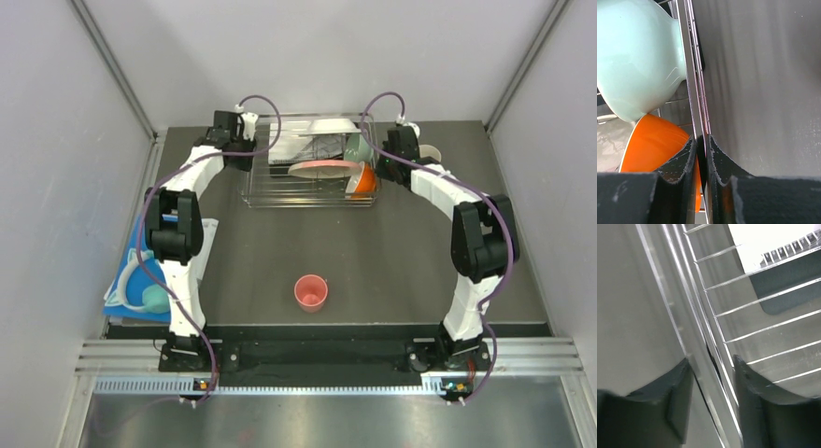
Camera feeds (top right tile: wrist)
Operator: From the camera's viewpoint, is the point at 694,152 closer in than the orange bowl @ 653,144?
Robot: yes
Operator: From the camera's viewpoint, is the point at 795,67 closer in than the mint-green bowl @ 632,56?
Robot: no
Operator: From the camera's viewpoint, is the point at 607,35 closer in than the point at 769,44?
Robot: yes
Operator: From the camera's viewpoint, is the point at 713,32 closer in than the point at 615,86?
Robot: no
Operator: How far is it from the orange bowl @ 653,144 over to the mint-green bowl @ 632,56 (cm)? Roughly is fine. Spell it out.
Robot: six centimetres
